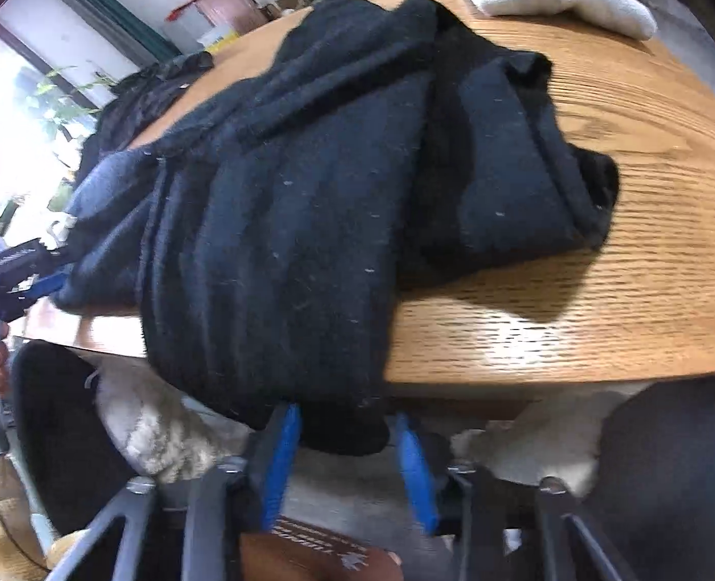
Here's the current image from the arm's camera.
Operator: For this image, is the camera closer to the spot at (441,312) or not, when compared with the spot at (457,489)?
Robot: no
Operator: depth of the garment at pixel (288,197)
Roughly is fine.
Robot: 11 cm
Operator: What's the distance to the spot at (365,380) from the camera position? Roughly is fine.
Robot: 9 cm
Operator: I'm trying to tell which is farther from the camera, the spot at (460,478) or the spot at (410,273).
Robot: the spot at (410,273)
Operator: How far from the camera would you say the spot at (287,136) is? Roughly is fine.
Robot: 12 cm
Operator: Estimate how far from the lens the spot at (282,436) is. Roughly is fine.
Robot: 9 cm
